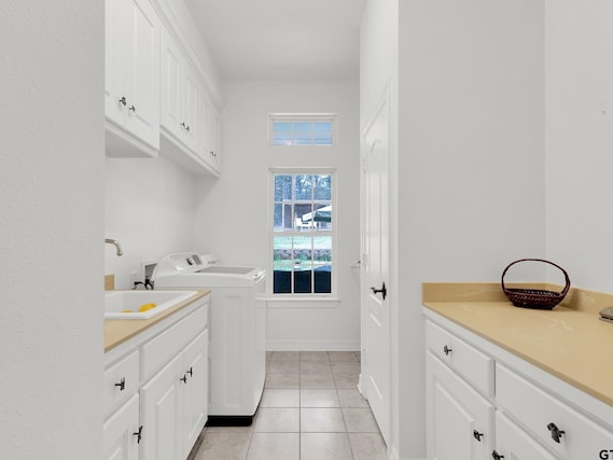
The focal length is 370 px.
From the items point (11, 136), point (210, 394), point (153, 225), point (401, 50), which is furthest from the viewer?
point (153, 225)

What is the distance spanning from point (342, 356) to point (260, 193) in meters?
1.96

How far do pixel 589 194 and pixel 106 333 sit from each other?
2.03 m

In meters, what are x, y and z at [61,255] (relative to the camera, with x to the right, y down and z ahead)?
(-0.39, 0.04, 0.59)

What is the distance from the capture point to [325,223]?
419 cm

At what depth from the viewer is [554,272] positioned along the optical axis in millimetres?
1823

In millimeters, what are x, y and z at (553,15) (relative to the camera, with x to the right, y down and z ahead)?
(1225, -1064, 1821)

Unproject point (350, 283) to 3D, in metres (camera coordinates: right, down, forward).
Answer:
(0.49, 0.59, 4.06)

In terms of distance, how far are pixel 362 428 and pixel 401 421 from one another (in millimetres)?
670

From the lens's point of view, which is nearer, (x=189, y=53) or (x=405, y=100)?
(x=405, y=100)

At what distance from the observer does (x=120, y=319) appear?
1.47 meters

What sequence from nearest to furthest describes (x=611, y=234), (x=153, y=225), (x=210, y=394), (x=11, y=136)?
(x=11, y=136) → (x=611, y=234) → (x=210, y=394) → (x=153, y=225)

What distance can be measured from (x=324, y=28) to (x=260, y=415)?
3036 mm

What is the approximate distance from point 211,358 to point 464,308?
1613mm

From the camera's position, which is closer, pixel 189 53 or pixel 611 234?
pixel 611 234

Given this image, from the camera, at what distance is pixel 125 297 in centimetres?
214

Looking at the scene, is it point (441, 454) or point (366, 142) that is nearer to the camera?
point (441, 454)

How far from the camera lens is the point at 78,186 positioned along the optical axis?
25.1 inches

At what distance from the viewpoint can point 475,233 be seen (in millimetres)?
1858

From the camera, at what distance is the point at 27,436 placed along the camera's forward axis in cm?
51

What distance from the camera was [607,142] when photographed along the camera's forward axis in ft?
5.02

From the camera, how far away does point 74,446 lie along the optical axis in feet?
2.08

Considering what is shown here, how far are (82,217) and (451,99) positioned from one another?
1762mm
